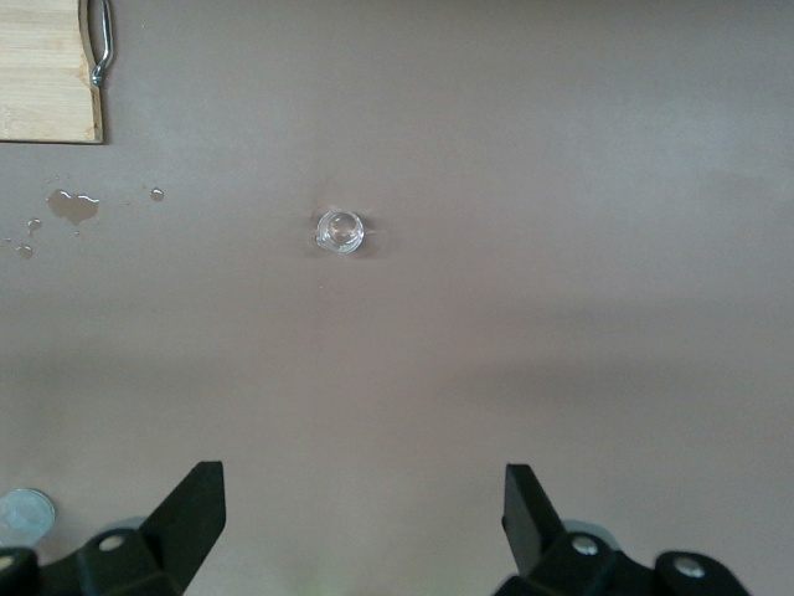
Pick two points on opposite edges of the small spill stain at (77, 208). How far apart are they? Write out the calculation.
True span ≈ 5.6 cm
Edge pixels: (48, 202), (96, 213)
Span in pixels = sqrt((96 - 48)^2 + (213 - 202)^2) = 49 px
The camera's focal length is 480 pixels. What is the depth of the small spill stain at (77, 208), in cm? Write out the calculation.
Distance from the camera = focal length * true span / span in pixels = 480 * 5.6 / 49 = 54.9 cm
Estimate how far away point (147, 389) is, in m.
0.605
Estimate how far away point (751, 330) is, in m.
0.604
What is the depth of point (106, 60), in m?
0.521
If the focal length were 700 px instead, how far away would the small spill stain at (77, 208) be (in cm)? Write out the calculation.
Distance from the camera = focal length * true span / span in pixels = 700 * 5.6 / 49 = 80.0 cm
